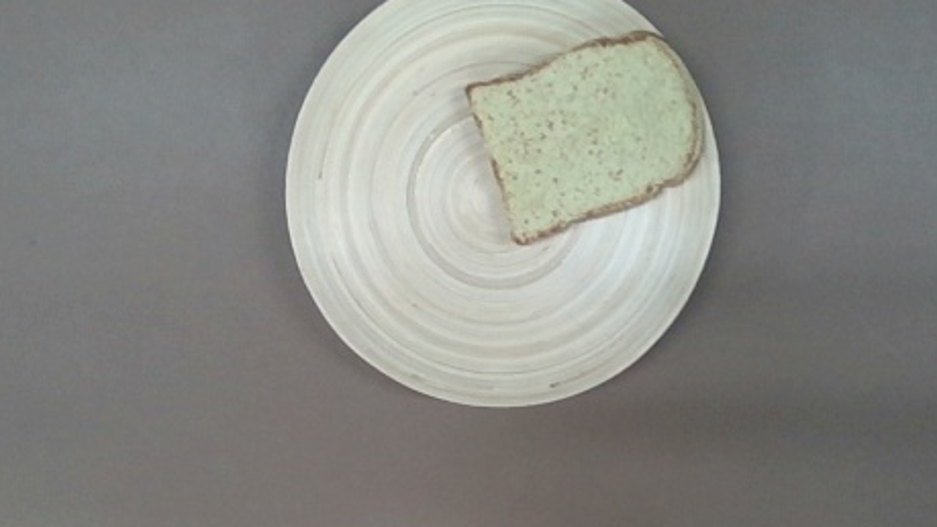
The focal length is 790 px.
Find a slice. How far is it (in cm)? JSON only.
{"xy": [590, 129], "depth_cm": 53.9}
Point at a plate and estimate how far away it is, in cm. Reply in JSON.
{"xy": [472, 317], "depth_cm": 60.1}
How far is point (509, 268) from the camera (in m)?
0.598
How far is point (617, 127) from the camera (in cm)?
53.4
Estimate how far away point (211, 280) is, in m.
0.624
